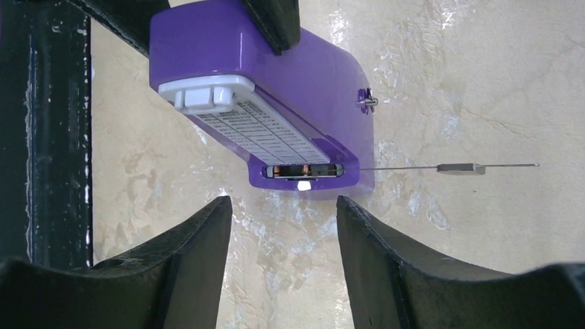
left/right shift for the purple stapler seen at <282, 107> - Right 0.001 meters.
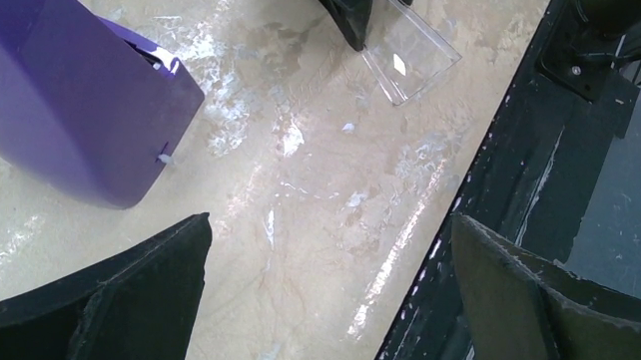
left/right shift for the purple stapler seen at <77, 98> - Left 0.115 meters.
